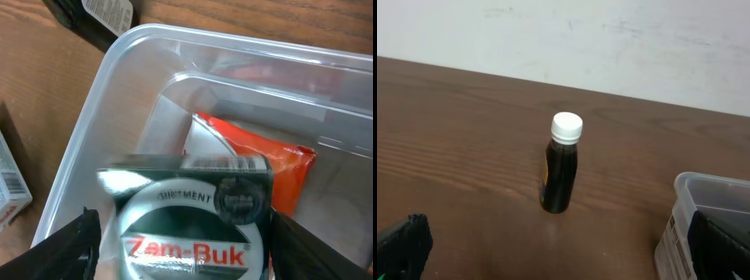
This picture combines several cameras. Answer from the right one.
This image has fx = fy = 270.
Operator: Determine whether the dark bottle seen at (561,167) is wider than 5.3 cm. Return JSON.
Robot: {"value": false}
